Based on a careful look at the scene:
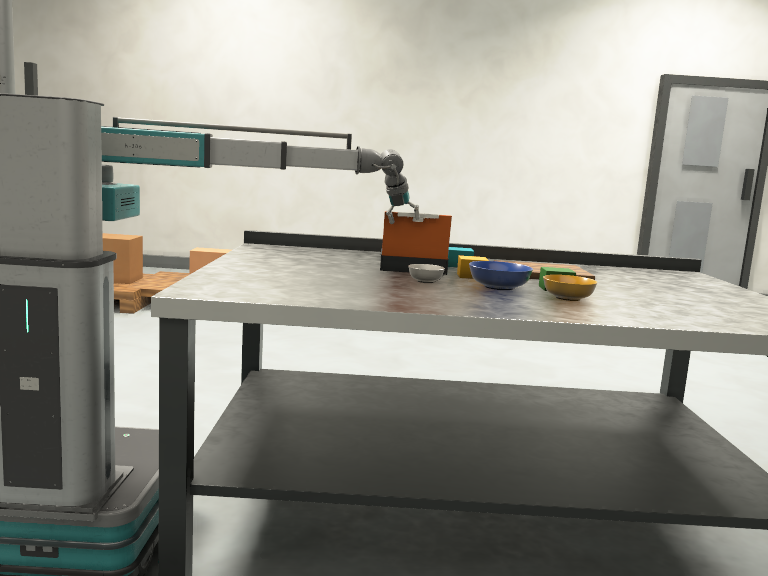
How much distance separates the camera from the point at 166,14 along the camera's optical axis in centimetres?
647.6

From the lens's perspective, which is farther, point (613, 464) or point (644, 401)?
point (644, 401)

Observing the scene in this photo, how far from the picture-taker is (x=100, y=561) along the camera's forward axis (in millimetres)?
1780

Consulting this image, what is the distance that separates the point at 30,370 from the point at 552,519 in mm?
1744

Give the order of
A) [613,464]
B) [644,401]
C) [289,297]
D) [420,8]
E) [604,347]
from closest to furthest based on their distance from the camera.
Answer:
[289,297] < [613,464] < [644,401] < [604,347] < [420,8]

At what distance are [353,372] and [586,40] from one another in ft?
14.419

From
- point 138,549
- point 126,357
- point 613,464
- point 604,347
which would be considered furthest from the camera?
point 604,347

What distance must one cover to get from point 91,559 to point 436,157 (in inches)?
215.45

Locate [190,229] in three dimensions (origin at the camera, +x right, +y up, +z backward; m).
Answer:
(-1.947, 0.589, -6.851)

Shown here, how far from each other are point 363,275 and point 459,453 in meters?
0.614

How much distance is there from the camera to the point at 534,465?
6.578 ft

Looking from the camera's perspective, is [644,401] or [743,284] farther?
[743,284]

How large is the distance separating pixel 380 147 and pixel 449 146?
678mm

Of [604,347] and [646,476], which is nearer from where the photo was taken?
[646,476]

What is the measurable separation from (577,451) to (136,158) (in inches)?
61.92

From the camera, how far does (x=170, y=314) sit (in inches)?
64.01

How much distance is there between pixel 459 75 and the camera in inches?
258.56

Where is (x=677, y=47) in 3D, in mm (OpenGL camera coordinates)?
(2807, 2300, -6512)

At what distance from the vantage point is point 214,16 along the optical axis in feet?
21.252

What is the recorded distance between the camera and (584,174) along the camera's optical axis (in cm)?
673.5

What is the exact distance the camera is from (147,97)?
21.708 ft

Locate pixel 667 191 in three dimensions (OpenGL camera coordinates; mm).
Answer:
(2779, 946, -6673)

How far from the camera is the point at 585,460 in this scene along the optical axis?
2.063m
